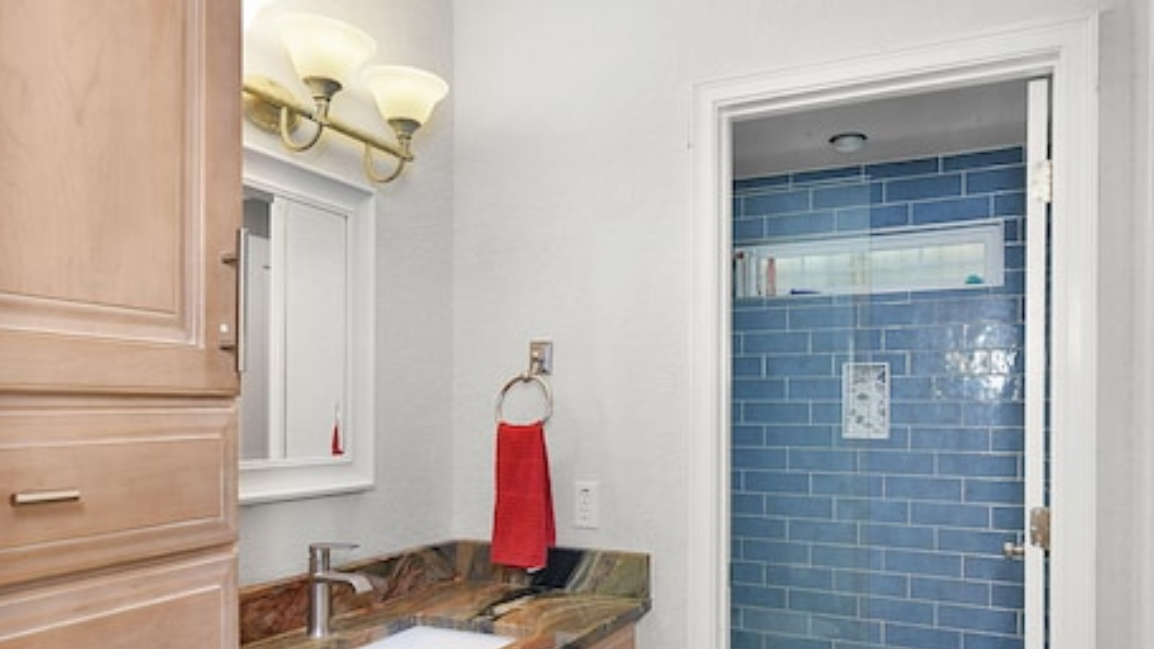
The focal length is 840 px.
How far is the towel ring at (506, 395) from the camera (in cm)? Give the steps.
Edge pixels: (493, 406), (553, 406)
Actual span ≈ 16.1 cm
Span in pixels = 553 - 493 = 60 px
Depth = focal length × actual span / span in pixels = 840 × 16.1 / 60 = 225.4 cm
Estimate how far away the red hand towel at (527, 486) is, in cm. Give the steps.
Edge pixels: (523, 423), (522, 570)
Actual span ≈ 36.7 cm
Span in pixels = √((523 - 522)² + (570 - 423)²) = 147 px
Depth = focal length × actual span / span in pixels = 840 × 36.7 / 147 = 209.7 cm
